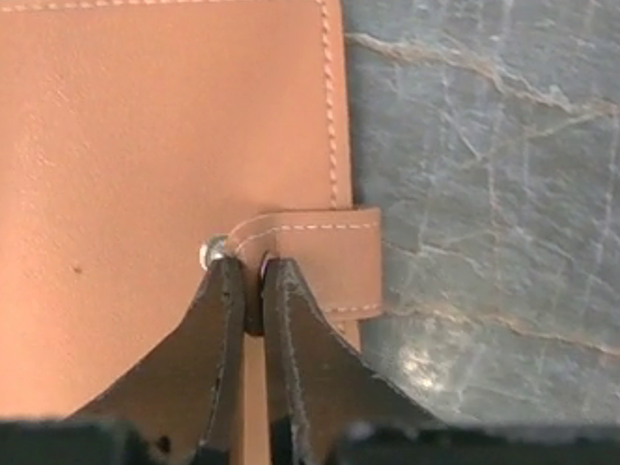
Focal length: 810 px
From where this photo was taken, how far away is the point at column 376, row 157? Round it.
Approx. 17 cm
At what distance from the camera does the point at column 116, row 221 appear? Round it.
Approx. 16 cm
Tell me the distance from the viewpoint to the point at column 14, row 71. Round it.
Approx. 16 cm
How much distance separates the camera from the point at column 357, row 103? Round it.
Approx. 17 cm
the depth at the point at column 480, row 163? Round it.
Approx. 17 cm
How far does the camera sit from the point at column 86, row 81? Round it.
Approx. 16 cm
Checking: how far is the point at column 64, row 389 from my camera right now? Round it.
Approx. 16 cm
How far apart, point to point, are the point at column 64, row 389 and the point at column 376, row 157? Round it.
Approx. 8 cm
